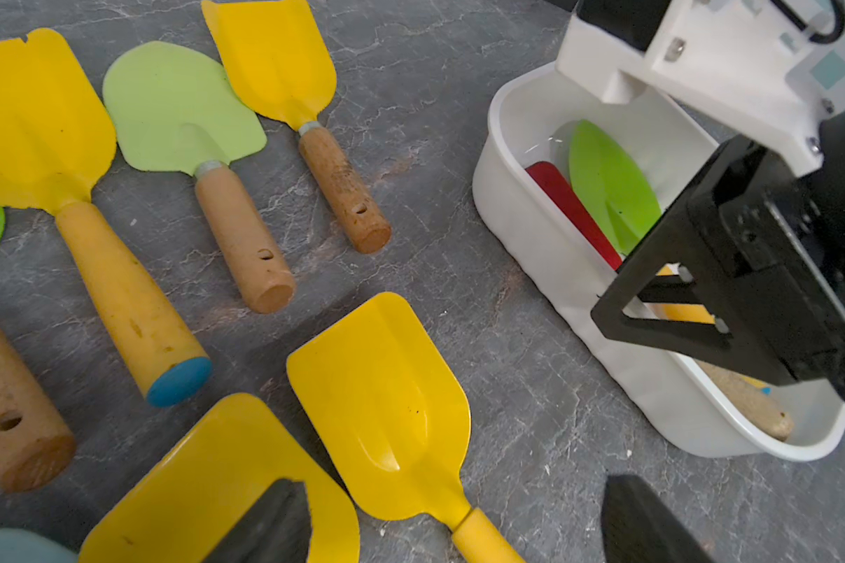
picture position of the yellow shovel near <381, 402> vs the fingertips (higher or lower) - higher
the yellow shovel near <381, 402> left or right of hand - left
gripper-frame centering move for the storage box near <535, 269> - 2.1 inches to the right, then 2.3 inches down
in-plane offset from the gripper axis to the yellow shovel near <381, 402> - 1.3 inches to the left, then 3.0 inches down
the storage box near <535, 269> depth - 11.3 inches
